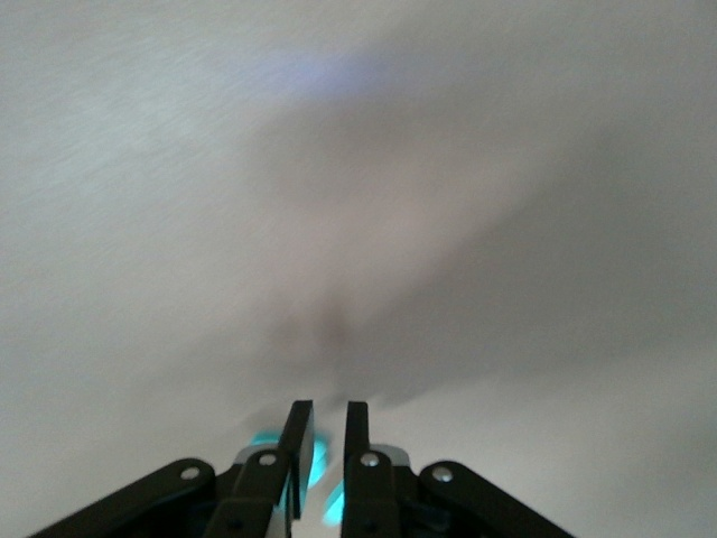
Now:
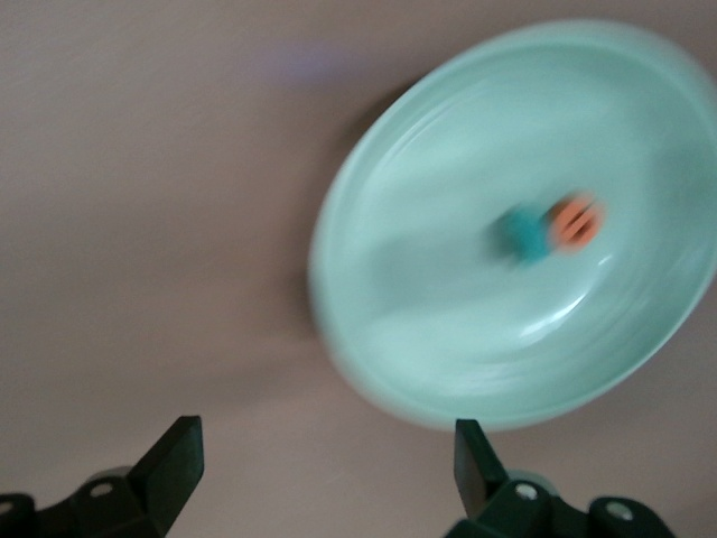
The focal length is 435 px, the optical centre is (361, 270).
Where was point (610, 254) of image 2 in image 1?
out of view
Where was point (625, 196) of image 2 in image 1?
out of view
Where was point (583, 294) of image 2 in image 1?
out of view
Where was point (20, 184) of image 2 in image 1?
out of view
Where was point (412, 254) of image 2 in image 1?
out of view
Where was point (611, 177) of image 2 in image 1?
out of view
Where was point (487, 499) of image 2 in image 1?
on the gripper
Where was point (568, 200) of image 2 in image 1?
out of view
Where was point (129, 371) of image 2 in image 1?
[394, 99]
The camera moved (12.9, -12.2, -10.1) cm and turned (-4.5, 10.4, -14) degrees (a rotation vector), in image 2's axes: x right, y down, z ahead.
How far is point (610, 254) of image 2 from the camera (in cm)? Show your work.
In image 1: out of view, so can't triangulate
Estimated depth ≈ 23.0 cm
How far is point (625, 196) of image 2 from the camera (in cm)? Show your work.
In image 1: out of view, so can't triangulate
Estimated depth ≈ 21.7 cm
